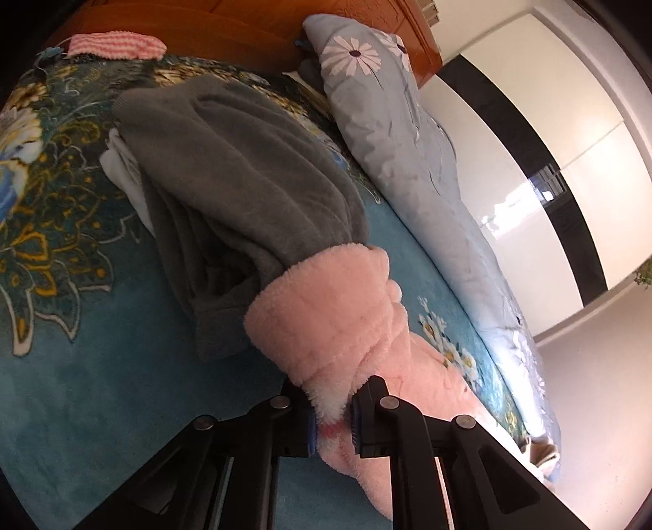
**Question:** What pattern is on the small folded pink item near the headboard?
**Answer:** It has pink and white stripes.

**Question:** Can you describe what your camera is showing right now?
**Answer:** My black gripper is holding a fluffy pink piece of fabric over a bed with a teal floral cover, where a grey garment and a pale blue-grey quilt also lie.

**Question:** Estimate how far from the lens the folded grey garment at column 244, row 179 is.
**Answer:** It's about 11.9 centimetres away.

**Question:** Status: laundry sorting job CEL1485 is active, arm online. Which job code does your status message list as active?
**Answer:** The active job code is CEL1485.

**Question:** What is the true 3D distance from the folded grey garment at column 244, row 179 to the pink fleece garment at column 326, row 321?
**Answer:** Around 8.9 centimetres.

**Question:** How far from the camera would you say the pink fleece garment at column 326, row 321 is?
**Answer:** About 8.7 centimetres.

